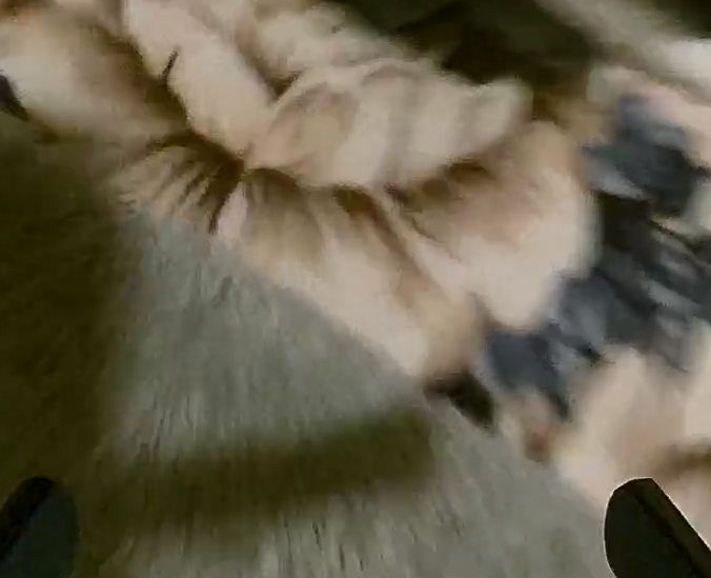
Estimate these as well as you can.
Input: In three-dimensional space, how far apart are point (185, 52) and point (292, 88)? Use centimeters.
Output: Somewhere around 2.9 centimeters.
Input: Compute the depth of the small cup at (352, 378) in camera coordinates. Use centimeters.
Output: This image doesn't seem to have a small cup in it.
Input: At which pixel can you see the floral bedspread, and how far away, in centimeters?
Output: (346, 133), 16.6 centimeters
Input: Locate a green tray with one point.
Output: I don't see any green tray in this image.
Input: Can you tell how far point (127, 4) is from the camera? Use centimeters.
Output: The camera is 14.7 centimeters from point (127, 4).
